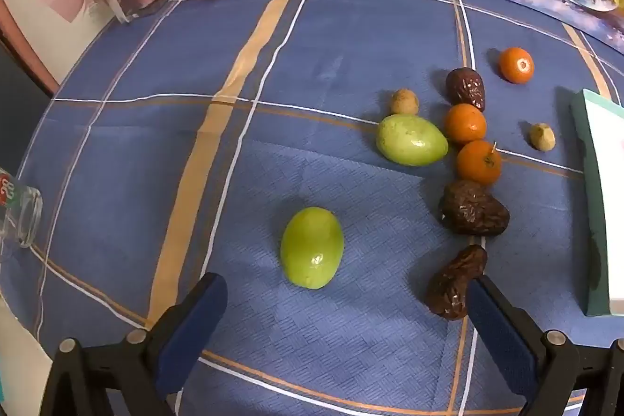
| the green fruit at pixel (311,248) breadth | 4 centimeters |
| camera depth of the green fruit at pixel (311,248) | 16 centimeters |
